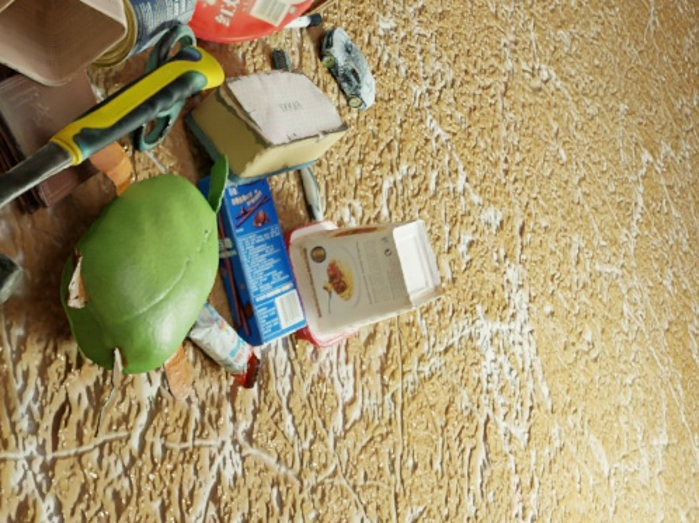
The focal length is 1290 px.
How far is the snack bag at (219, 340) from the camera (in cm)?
109.4
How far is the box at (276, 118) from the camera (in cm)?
120.2
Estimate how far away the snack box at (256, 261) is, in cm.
117.5
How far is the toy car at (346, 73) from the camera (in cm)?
144.6
